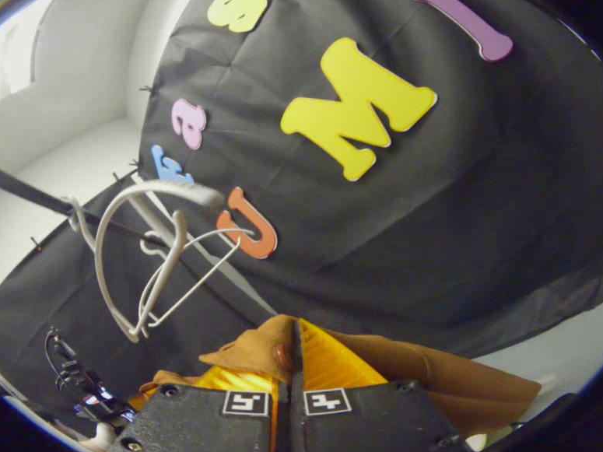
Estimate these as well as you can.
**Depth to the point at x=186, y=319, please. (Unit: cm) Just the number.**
103.6

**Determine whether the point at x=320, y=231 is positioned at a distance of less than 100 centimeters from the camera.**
yes

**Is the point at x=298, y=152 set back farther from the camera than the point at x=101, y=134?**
no

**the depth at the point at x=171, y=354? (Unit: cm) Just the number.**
95.6

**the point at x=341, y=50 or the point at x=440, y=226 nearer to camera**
point at x=341, y=50

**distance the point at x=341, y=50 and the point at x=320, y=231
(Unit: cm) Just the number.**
59.8

